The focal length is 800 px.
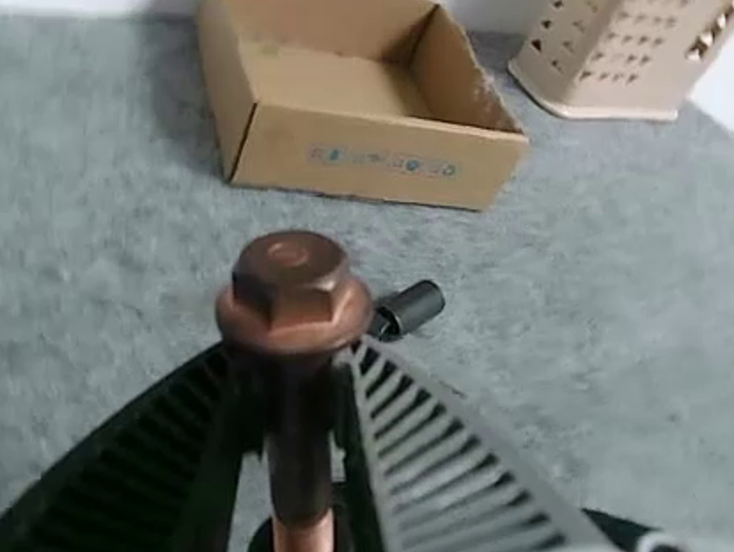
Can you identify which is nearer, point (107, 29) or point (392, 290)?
point (392, 290)

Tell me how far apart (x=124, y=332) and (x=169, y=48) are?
219 millimetres

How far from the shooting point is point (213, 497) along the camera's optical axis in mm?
100

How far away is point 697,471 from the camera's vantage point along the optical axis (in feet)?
1.20

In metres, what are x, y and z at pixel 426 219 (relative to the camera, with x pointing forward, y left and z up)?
(0.428, -0.032, 0.030)

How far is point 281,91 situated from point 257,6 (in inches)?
2.70

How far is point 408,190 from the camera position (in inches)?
16.70

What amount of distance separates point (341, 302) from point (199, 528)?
34mm

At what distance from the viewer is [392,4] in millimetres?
514

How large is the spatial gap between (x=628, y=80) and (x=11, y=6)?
419 mm

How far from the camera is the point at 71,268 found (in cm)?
32.1

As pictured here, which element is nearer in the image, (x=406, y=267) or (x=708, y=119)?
(x=406, y=267)

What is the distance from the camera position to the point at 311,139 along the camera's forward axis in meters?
0.39

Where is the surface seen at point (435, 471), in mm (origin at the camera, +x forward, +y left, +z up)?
(94, -8, -22)

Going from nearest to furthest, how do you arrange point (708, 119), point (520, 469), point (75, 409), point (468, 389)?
1. point (520, 469)
2. point (75, 409)
3. point (468, 389)
4. point (708, 119)

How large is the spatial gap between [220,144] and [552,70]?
0.941 ft

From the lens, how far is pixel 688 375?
1.354 feet

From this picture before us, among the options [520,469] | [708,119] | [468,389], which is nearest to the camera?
[520,469]

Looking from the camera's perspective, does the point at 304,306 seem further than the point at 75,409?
No

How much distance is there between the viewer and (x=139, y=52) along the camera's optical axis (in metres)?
0.45

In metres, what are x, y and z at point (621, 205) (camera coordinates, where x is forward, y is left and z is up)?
(0.512, -0.160, 0.045)

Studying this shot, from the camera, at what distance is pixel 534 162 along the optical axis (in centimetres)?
51.2

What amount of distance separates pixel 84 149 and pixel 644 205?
1.137 ft
